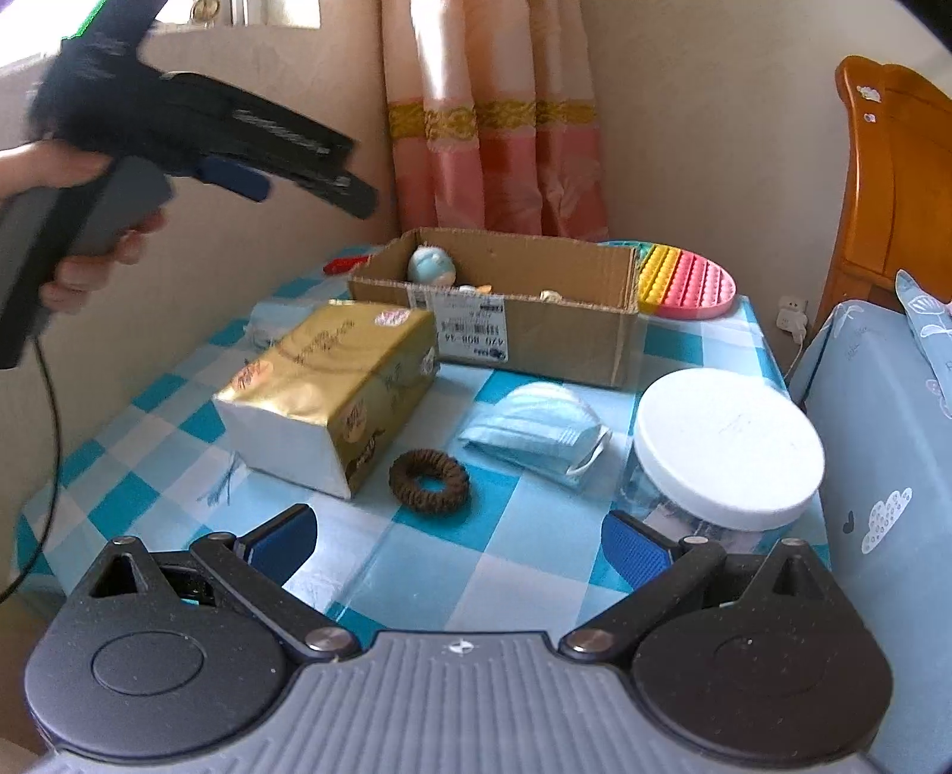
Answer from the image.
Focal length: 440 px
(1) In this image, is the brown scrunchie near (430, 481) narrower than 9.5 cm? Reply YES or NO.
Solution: YES.
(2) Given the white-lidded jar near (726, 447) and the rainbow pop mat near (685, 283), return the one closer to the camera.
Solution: The white-lidded jar.
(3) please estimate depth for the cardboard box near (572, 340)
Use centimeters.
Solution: 30.5 cm.
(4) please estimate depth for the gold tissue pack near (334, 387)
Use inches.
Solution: 9.4 in.
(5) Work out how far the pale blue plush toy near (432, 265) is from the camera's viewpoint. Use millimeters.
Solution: 409 mm.
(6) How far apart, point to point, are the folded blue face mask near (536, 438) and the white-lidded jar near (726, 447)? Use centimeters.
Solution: 10.4 cm.
